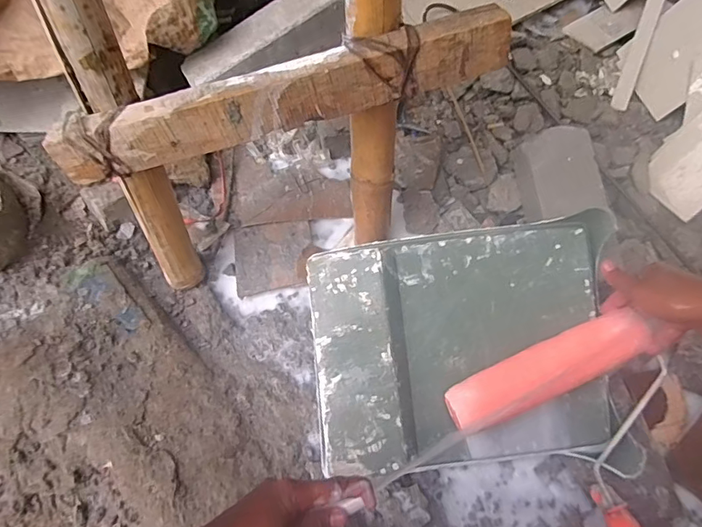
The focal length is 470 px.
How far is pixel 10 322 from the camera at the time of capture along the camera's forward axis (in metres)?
0.65

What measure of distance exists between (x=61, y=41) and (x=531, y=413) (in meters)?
0.63

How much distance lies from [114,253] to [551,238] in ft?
2.09

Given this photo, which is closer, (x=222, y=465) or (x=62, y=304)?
(x=222, y=465)

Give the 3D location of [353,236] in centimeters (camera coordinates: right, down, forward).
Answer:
(0.4, -4.3, 75.1)

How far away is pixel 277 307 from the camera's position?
71.0 cm

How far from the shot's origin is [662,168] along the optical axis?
0.74 meters

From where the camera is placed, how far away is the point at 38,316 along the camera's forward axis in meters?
0.66

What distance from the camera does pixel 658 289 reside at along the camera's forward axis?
454mm

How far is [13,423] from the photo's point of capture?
1.894 feet

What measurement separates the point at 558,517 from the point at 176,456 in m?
0.48

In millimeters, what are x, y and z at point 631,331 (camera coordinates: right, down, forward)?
(316, 76, 528)

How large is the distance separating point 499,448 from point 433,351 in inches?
5.50

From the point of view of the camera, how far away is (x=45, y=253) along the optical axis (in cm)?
71.6

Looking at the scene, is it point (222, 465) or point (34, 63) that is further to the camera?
point (34, 63)

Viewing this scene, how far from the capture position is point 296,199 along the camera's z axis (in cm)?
77.0

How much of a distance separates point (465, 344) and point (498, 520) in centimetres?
22.9

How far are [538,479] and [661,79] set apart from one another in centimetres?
65.9

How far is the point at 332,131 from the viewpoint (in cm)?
76.7

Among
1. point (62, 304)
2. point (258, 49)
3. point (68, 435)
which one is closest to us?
point (68, 435)

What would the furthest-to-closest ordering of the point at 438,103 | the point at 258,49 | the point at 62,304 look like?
the point at 438,103, the point at 258,49, the point at 62,304

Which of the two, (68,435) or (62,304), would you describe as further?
(62,304)

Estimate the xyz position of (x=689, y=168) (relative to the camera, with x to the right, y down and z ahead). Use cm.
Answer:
(50.8, -14.3, 70.3)
